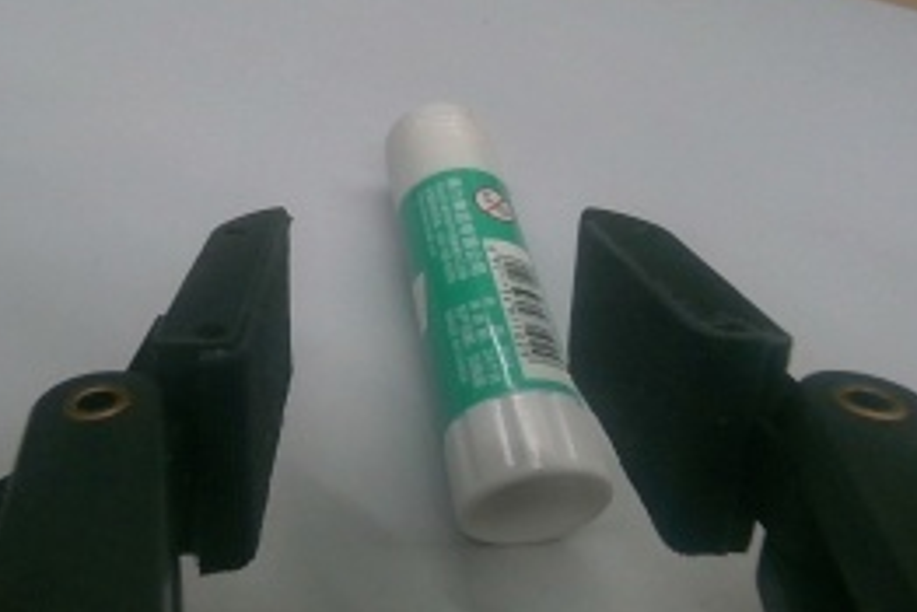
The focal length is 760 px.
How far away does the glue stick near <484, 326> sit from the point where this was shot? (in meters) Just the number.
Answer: 0.132
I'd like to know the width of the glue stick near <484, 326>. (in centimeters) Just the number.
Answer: 2.3
